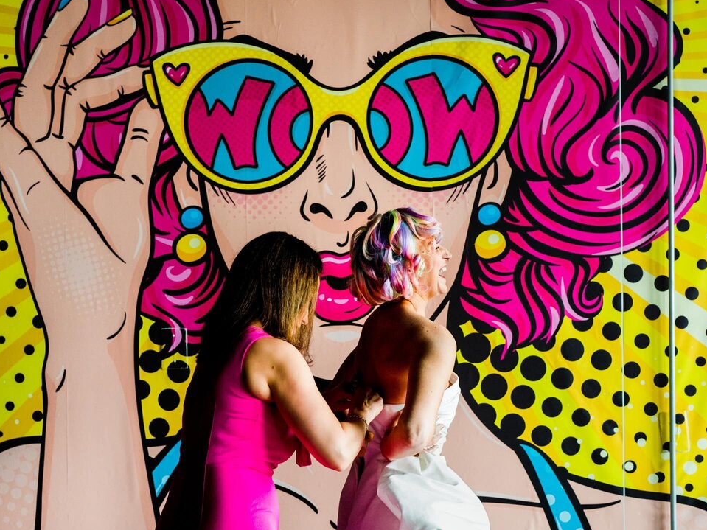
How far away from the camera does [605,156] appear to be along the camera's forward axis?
142 inches

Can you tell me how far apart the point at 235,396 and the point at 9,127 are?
2.53m

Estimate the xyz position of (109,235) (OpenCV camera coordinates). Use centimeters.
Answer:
(-120, -15, 362)

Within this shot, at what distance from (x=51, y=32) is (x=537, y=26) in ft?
7.84

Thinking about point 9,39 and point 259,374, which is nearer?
point 259,374

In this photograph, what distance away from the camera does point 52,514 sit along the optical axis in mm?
3548

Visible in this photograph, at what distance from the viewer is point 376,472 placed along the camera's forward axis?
223 cm

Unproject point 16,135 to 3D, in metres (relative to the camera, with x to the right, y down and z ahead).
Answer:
(-1.68, -0.65, 3.65)

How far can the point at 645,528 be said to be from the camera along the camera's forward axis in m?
3.55

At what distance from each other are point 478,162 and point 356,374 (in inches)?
61.5

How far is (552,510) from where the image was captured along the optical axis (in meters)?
3.56

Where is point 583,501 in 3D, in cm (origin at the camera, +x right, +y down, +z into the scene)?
(110, 113, 357)

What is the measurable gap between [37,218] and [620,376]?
2.94 m

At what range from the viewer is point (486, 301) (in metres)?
3.61

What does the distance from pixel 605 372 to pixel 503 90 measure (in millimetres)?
1446

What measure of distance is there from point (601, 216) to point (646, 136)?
0.44 metres

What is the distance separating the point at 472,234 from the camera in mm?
3631

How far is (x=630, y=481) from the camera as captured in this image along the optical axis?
3.56 meters

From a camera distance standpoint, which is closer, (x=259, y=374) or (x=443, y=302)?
(x=259, y=374)

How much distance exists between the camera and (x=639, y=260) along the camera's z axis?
3613mm
